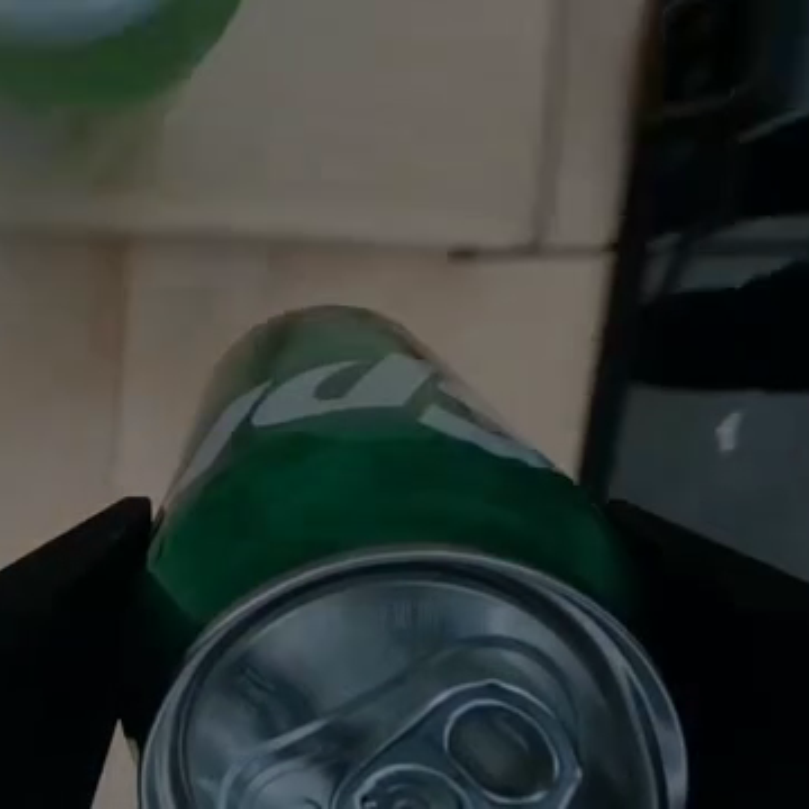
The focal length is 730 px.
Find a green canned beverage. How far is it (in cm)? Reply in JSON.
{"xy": [389, 585], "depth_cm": 7.3}
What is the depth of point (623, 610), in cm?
8.1
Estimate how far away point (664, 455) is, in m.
0.32
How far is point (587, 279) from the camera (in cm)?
30.0
